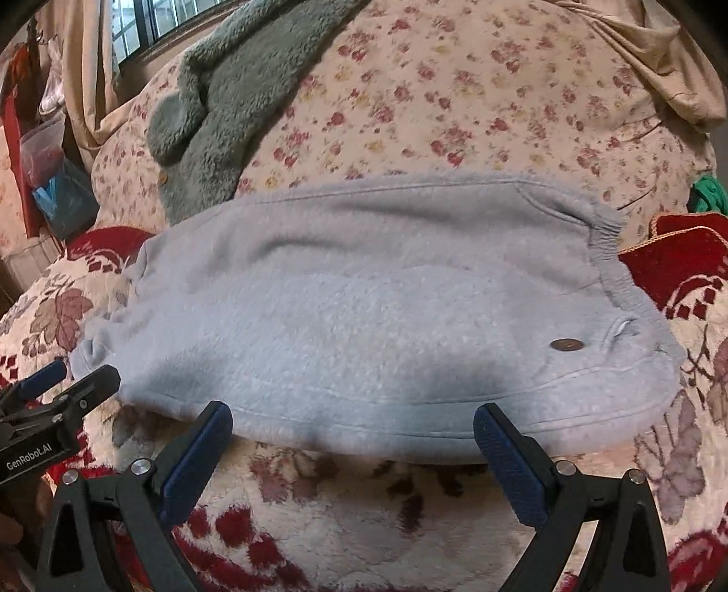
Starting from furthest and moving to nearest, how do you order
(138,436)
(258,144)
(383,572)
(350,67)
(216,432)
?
(258,144) → (350,67) → (138,436) → (383,572) → (216,432)

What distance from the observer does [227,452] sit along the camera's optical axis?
0.644ft

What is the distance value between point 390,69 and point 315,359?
1.470 feet

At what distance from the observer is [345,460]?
0.188 metres

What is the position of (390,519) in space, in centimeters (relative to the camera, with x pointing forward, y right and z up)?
(15.2, 1.9, -14.4)

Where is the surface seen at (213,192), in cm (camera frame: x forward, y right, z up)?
(43.7, -25.4, 18.2)

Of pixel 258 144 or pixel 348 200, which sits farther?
pixel 258 144

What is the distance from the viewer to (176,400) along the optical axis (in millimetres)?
218

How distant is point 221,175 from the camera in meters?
0.435

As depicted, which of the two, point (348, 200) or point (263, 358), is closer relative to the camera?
point (263, 358)

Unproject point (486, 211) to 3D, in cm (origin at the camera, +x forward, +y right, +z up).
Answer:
(35.0, 15.9, 11.2)

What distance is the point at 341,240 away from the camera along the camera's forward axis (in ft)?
1.350

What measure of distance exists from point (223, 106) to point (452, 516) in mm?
614

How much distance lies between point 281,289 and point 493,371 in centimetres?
23.1

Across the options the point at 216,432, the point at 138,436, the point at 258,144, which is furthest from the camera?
the point at 258,144

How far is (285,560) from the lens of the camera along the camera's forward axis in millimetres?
132

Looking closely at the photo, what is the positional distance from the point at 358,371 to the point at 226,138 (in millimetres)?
428

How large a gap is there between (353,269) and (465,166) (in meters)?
0.230

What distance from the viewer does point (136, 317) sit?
347 mm

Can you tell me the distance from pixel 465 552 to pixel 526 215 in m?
0.366

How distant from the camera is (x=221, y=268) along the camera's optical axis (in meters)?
0.418

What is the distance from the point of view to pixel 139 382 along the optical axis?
241 millimetres

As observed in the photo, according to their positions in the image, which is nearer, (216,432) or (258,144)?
(216,432)
